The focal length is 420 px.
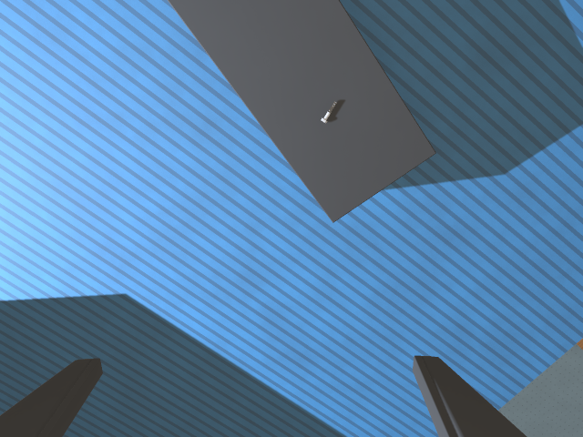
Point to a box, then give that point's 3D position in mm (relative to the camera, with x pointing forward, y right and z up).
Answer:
[301,86], at (349, 8, 109)

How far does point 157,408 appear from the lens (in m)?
0.57

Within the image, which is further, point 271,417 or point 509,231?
point 271,417

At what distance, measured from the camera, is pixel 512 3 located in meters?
0.41

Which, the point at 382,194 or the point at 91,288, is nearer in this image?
the point at 382,194

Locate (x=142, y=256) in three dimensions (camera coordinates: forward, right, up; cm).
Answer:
(49.8, -17.7, -4.5)

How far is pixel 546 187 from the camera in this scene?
463mm

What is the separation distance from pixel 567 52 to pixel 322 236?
0.31 m

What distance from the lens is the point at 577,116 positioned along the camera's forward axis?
43.9cm

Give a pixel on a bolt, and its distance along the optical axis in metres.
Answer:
(328, 113), 0.351 metres

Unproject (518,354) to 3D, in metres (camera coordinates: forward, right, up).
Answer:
(0.530, 0.287, -0.172)

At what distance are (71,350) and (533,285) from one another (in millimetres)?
581

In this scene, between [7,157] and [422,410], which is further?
[422,410]

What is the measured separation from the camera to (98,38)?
425 millimetres

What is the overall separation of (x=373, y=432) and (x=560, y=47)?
51.4cm

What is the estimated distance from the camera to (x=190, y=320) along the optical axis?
524 mm

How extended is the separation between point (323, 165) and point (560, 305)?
1.188ft

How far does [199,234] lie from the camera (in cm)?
48.8

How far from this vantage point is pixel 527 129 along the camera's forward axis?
0.44m
